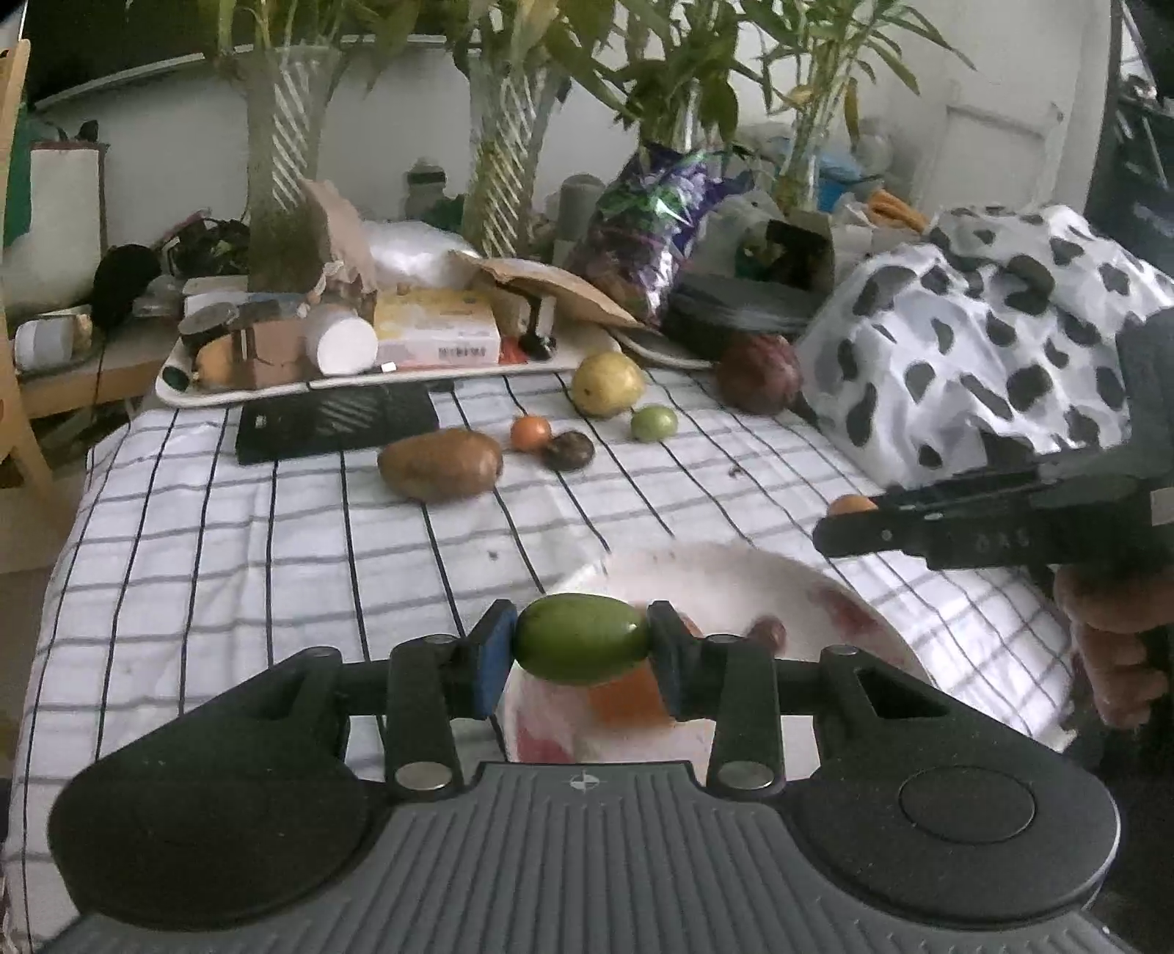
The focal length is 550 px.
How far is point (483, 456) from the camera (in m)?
0.31
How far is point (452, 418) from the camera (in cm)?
39.6
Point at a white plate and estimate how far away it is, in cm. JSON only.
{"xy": [723, 588], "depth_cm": 27.4}
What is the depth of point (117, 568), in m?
0.22
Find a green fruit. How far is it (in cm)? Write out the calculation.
Pixel: (569, 637)
Edge pixels: (581, 594), (581, 685)
Apparent span = 685 - 594 = 91 px
True span ≈ 2.4 cm
Distance = focal length × true span / apparent span = 550 × 2.4 / 91 = 14.5 cm
